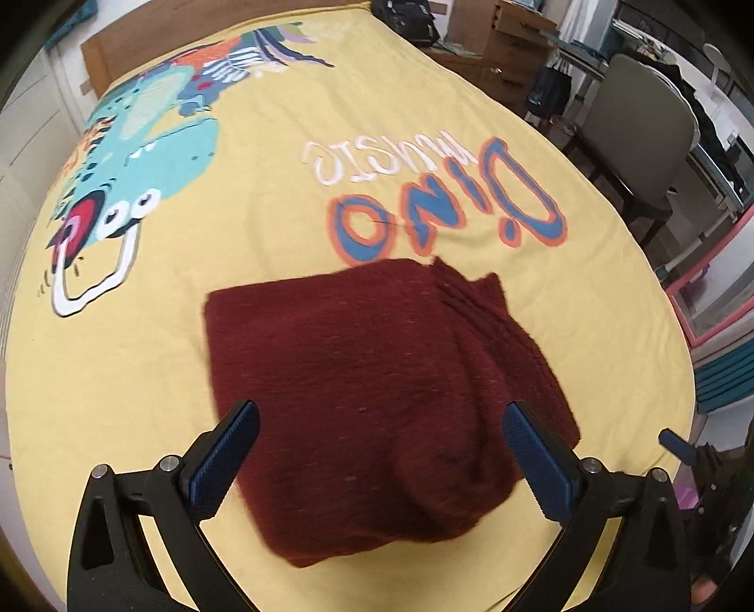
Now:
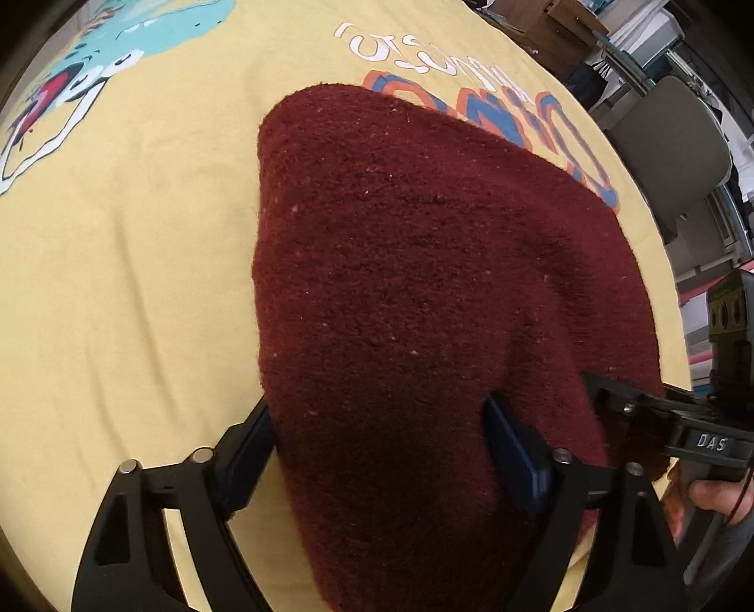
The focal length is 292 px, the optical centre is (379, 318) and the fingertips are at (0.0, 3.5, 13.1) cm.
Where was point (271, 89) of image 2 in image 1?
[266, 237]
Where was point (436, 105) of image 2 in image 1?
[380, 219]
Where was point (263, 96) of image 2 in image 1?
[263, 244]
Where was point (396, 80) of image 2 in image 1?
[350, 203]
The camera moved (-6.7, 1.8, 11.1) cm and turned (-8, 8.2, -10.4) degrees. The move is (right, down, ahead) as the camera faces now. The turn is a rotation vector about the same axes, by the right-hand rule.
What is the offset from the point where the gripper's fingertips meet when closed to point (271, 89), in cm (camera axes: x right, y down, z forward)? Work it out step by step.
In image 1: (266, 237)
Lens distortion: too large to triangulate
Estimated depth ≈ 16.1 cm
Right of the camera ≈ -8.4 cm
Down from the camera ≈ -17.7 cm
Offset = (right, down, depth) - fingertips = (-8.4, -17.7, 16.1) - (0.0, 3.5, 13.1) = (-8.4, -21.2, 3.0) cm
Between the fingers? no
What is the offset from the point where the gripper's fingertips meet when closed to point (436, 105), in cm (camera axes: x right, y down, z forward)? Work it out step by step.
In image 1: (380, 219)
Lens distortion: too large to triangulate
Estimated depth ≈ 20.0 cm
Right of the camera ≈ 5.0 cm
Down from the camera ≈ -18.6 cm
Offset = (right, down, depth) - fingertips = (5.0, -18.6, 20.0) - (0.0, 3.5, 13.1) = (5.0, -22.1, 6.9) cm
Between the fingers? no
